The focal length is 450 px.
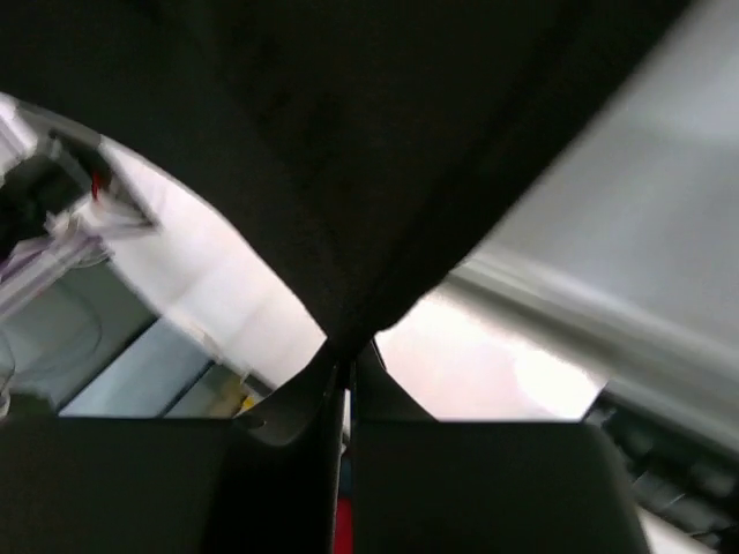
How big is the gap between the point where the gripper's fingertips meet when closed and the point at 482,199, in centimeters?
6.4

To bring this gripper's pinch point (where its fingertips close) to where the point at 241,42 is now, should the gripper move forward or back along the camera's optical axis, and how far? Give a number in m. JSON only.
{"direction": "forward", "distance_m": 0.024}

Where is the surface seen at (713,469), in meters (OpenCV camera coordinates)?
(0.151, 0.082, 0.197)

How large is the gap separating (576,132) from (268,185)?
0.397 ft

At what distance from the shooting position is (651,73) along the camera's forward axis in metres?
0.106

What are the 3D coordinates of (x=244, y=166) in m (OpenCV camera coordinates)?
(-0.055, -0.052, 0.199)

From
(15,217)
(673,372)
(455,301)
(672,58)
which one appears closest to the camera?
(672,58)

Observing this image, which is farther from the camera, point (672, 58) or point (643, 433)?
point (643, 433)

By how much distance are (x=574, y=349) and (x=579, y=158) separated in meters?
0.099

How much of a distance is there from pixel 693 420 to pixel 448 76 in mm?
173

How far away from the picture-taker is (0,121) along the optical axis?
52.4cm

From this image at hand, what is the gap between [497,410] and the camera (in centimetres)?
29.5

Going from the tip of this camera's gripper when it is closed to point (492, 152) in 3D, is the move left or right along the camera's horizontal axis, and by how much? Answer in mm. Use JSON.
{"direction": "right", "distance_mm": 45}

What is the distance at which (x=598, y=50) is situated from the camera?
108mm

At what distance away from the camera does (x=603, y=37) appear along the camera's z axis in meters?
0.106

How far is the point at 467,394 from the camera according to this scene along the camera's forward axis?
0.305m

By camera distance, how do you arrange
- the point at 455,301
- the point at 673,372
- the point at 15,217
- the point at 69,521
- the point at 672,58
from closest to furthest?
the point at 69,521 < the point at 672,58 < the point at 673,372 < the point at 455,301 < the point at 15,217

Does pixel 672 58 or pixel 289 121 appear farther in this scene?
pixel 289 121

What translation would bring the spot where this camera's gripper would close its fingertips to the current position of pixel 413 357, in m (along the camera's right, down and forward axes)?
(0.037, 0.034, 0.165)

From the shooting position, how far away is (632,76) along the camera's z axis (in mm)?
109

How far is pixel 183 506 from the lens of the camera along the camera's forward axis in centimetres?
2.9

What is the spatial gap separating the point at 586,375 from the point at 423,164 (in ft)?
0.428

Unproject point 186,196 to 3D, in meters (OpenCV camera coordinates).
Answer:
(-0.142, -0.068, 0.349)

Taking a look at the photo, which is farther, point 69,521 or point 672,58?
point 672,58

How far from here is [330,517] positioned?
0.246 ft

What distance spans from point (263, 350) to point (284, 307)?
0.225m

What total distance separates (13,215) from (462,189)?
441 mm
